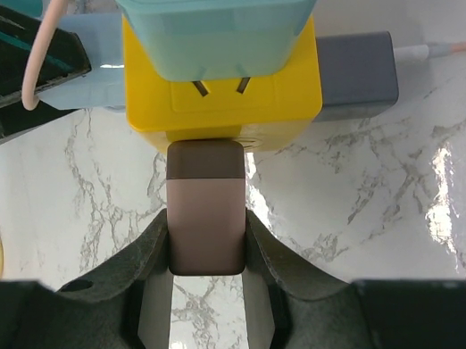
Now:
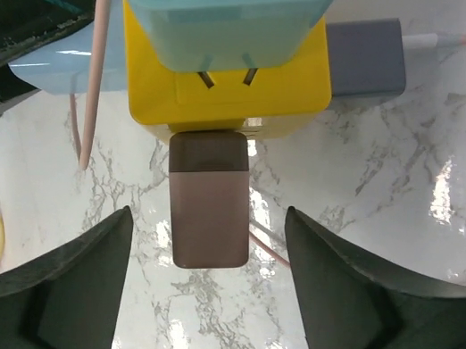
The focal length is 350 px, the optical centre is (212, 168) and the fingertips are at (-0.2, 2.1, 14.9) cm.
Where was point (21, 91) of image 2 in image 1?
[23, 127]
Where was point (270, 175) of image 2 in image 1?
[265, 203]
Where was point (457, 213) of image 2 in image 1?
[447, 242]
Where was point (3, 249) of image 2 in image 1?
[1, 273]
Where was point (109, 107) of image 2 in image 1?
[109, 135]
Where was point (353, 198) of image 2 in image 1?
[345, 226]
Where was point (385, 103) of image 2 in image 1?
[374, 134]
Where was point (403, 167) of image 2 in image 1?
[393, 197]
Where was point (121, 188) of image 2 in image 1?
[120, 214]
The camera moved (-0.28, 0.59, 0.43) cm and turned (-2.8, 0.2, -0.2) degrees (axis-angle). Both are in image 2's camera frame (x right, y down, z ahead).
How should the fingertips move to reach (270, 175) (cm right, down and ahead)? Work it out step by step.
Match in image 1: (265, 203)
Lens distortion: small
Corrected for the turn = (265, 203) rotated by (2.8, -0.2, 0.2) degrees = (263, 186)
Parallax in y = 186 - 175 = 11 px
Pixels from centre = 186 - 168 = 18 px
Depth = (focal length * move down - pixels from centre * move ahead) / parallax = (350 * 0.59 - 18 * 0.43) / 11 = (206.5 - 7.74) / 11 = 198.76 / 11 = 18.1 cm
Right of the camera = (x - centre x) * depth / focal length = (270 - 212) * 18.1 / 350 = 3.0 cm
Down from the camera = (y - centre y) * depth / focal length = (175 - 168) * 18.1 / 350 = 0.4 cm
Offset = (right, down, depth) - fingertips = (3.0, 0.4, 18.1) - (-0.2, 2.1, 14.9) = (3.2, -1.7, 3.2) cm
Between the fingers? no
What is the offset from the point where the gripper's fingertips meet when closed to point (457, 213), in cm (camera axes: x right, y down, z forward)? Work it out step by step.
Match in image 1: (447, 242)
Lens distortion: small
Corrected for the turn = (447, 242) rotated by (2.8, -0.2, 0.2) degrees = (443, 225)
Parallax in x = 443 - 457 = -14 px
Pixels from centre = 443 - 212 = 231 px
Depth = (focal length * move right - pixels from centre * move ahead) / parallax = (350 * (-0.28) - 231 * 0.43) / (-14) = (-98 - 99.33) / (-14) = -197.33 / (-14) = 14.1 cm
Right of the camera = (x - centre x) * depth / focal length = (457 - 212) * 14.1 / 350 = 9.9 cm
Down from the camera = (y - centre y) * depth / focal length = (213 - 168) * 14.1 / 350 = 1.8 cm
Offset = (right, down, depth) - fingertips = (9.9, 1.8, 14.1) - (-0.2, 2.1, 14.9) = (10.1, -0.3, -0.8) cm
Between the fingers? no
